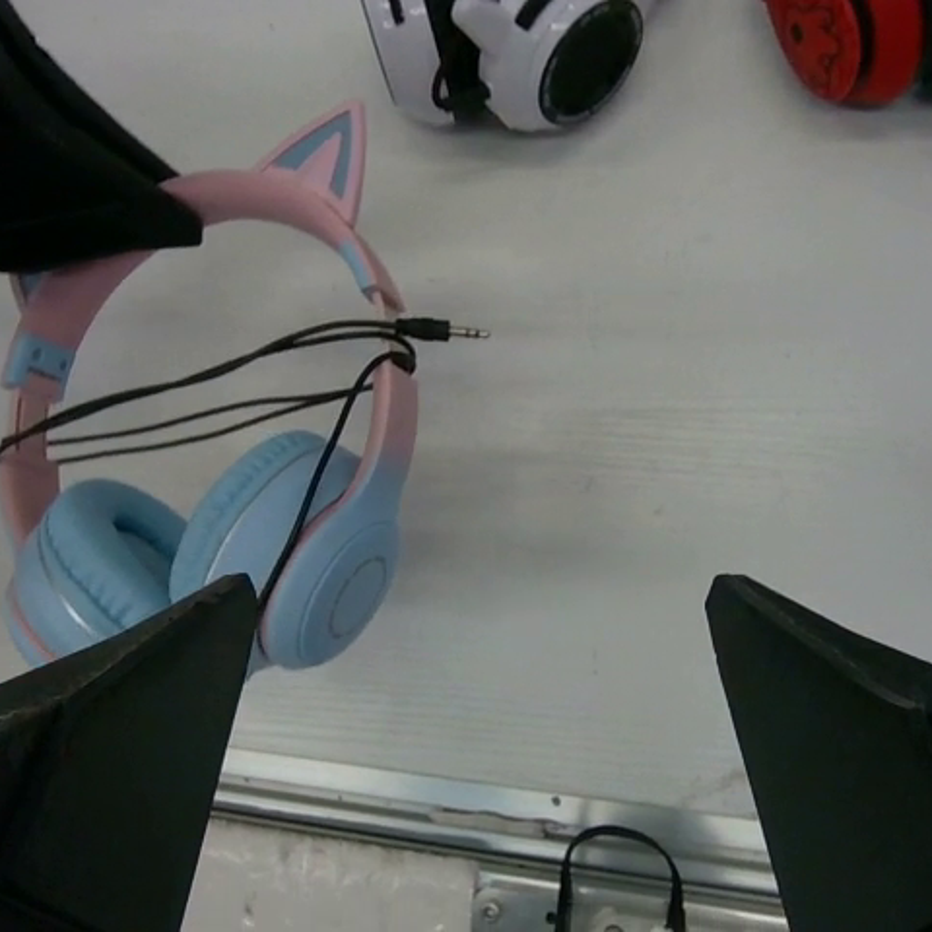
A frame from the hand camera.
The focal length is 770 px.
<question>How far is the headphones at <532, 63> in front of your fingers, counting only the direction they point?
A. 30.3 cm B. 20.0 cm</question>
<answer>A</answer>
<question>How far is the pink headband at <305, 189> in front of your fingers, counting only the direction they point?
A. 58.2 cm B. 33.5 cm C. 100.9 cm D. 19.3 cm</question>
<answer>D</answer>
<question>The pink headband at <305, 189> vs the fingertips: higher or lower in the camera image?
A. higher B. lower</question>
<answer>A</answer>
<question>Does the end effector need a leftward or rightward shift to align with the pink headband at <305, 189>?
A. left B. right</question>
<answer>A</answer>
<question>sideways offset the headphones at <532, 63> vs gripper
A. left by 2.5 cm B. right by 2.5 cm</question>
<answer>B</answer>
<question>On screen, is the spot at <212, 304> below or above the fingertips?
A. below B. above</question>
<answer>B</answer>
